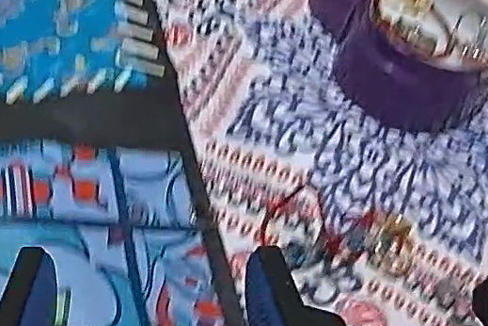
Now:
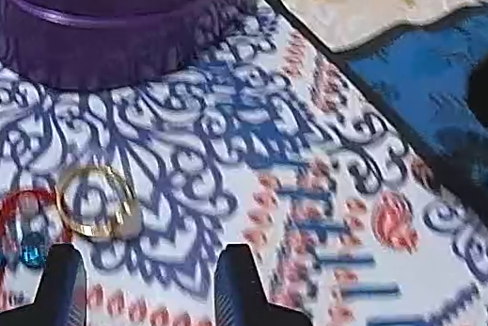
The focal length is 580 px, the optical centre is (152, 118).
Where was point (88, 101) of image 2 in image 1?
[405, 136]
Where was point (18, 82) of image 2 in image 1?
[364, 115]
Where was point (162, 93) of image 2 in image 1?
[446, 140]
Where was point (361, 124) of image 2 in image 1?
out of view
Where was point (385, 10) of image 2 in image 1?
out of view
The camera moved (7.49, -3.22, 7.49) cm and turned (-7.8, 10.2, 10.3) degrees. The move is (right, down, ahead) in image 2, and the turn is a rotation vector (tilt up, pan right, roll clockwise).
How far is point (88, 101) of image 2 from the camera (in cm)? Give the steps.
Same point in image 1: (405, 136)
Lens distortion: too large to triangulate
Estimated depth ~ 15.3 cm
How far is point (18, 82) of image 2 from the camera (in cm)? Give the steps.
Same point in image 1: (364, 115)
Lens distortion: too large to triangulate
Estimated depth ~ 15.2 cm
